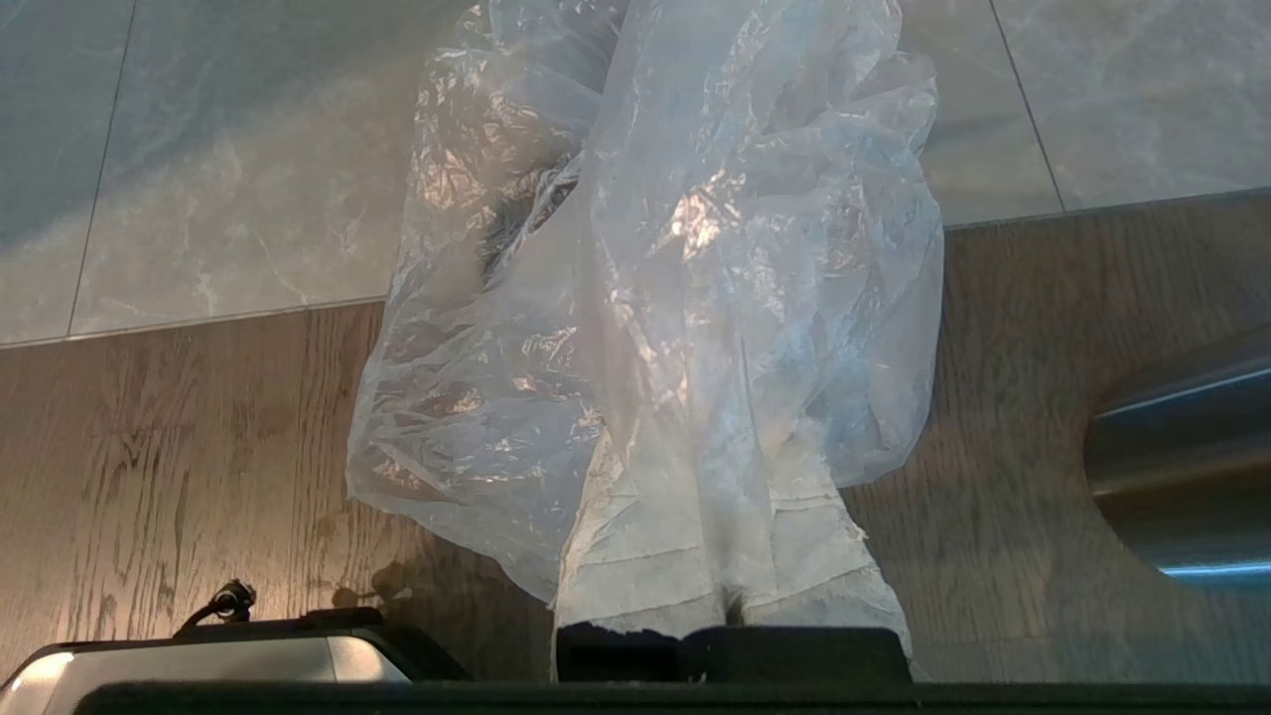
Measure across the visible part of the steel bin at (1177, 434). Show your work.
Actual size ≈ 21.5 cm
Edges: (1177, 358), (1177, 577)
Apparent size = 577 − 358 = 219 px
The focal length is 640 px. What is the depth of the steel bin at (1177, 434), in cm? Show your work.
Distance = focal length × actual size ÷ apparent size = 640 × 21.5 ÷ 219 = 62.8 cm
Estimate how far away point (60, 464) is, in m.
0.754
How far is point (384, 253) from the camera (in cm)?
79.9
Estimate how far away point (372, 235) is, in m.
0.808
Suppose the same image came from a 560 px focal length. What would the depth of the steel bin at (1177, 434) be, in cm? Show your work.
Distance = focal length × actual size ÷ apparent size = 560 × 21.5 ÷ 219 = 55.0 cm
